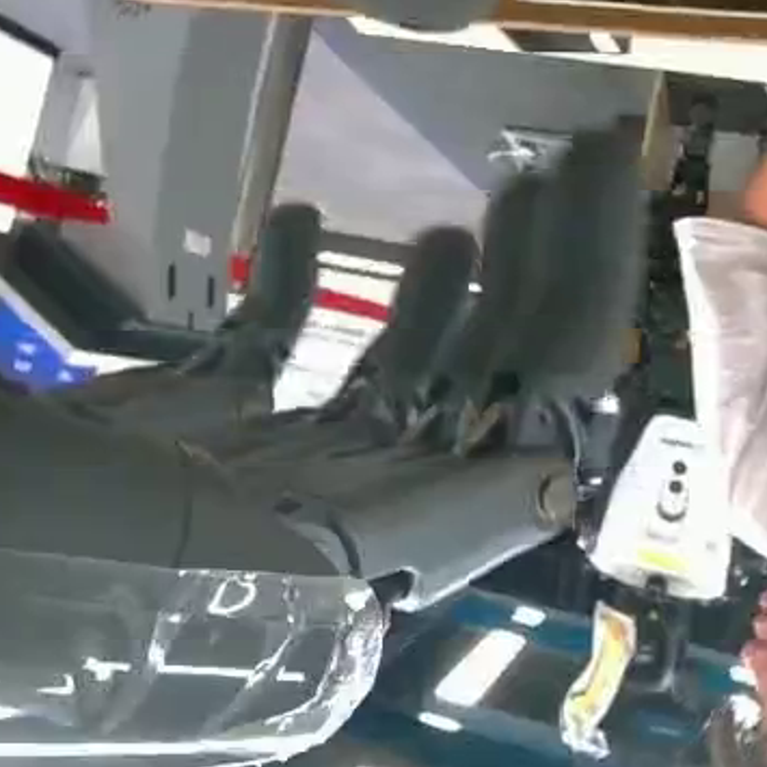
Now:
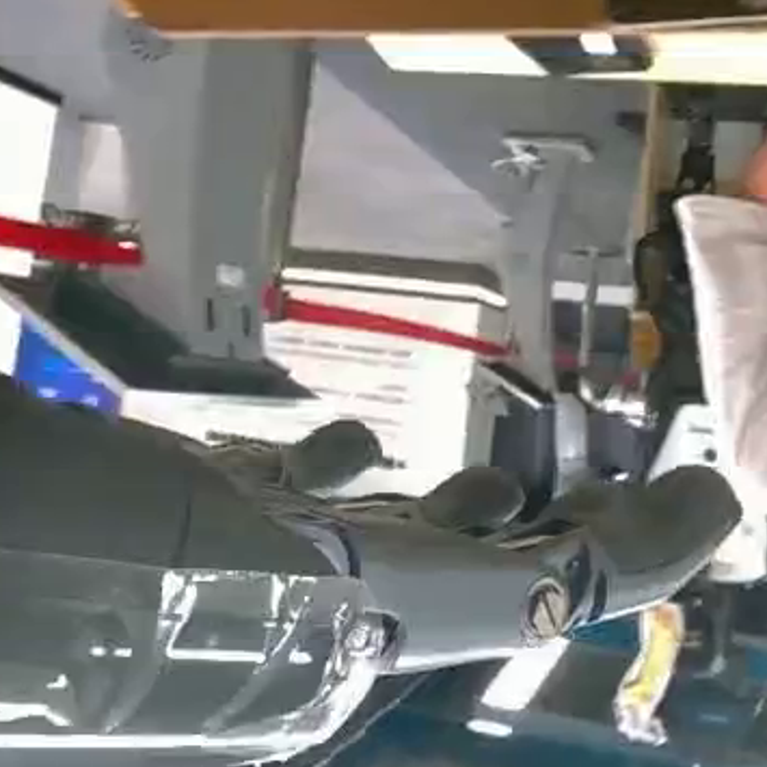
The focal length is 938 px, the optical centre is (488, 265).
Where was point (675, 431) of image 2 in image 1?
[647, 437]
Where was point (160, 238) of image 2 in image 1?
[128, 199]
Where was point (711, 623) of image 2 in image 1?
[665, 637]
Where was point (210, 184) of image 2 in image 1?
[183, 147]
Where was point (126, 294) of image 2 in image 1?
[85, 253]
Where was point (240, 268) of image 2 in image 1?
[208, 237]
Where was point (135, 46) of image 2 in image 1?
out of view
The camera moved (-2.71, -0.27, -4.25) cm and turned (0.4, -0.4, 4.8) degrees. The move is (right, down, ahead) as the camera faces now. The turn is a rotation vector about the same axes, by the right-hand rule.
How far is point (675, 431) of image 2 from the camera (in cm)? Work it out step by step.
Same point in image 1: (647, 437)
Lens distortion: small
Without the rotation = (647, 437) rotated by (-0.4, 0.4, -4.8) degrees = (668, 430)
Disparity in x = 668 - 675 = -7 px, too small to triangulate
Depth by eye: about 212.9 cm
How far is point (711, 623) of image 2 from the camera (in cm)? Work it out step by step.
Same point in image 1: (665, 637)
Lens distortion: small
Without the rotation = (665, 637) rotated by (-0.4, 0.4, -4.8) degrees = (703, 629)
Disparity in x = 703 - 711 = -8 px, too small to triangulate
Depth by eye: about 222.7 cm
